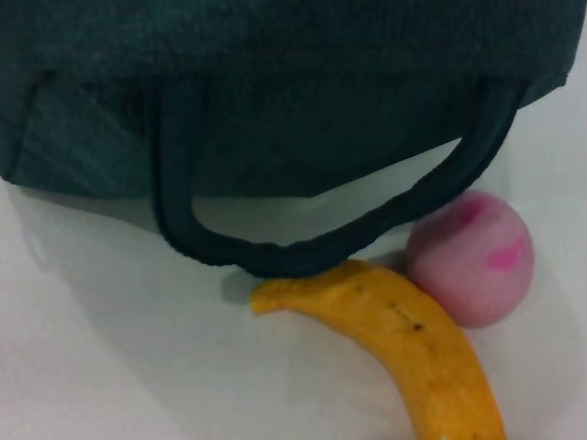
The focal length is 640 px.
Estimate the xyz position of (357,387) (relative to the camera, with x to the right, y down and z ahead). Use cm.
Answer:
(2.9, 7.6, 29.3)

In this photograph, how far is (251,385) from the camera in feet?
0.93

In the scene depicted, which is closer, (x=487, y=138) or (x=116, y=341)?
(x=487, y=138)

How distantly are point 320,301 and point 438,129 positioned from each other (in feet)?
0.31

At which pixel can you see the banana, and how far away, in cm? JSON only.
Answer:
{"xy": [416, 350], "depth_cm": 27.6}

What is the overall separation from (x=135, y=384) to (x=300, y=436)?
0.07 m

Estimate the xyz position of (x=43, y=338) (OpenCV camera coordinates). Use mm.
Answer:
(-104, 49, 272)

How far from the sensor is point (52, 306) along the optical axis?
27.9cm

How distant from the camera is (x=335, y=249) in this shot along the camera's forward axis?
0.845 feet

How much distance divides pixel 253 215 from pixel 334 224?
42mm

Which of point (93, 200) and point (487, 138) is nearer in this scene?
point (487, 138)

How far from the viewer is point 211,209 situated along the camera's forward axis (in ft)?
1.05

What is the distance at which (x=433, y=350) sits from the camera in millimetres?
277

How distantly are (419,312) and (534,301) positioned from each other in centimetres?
8.9

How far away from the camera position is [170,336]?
28.5 cm

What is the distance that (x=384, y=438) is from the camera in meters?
0.28

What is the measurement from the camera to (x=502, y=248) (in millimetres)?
296
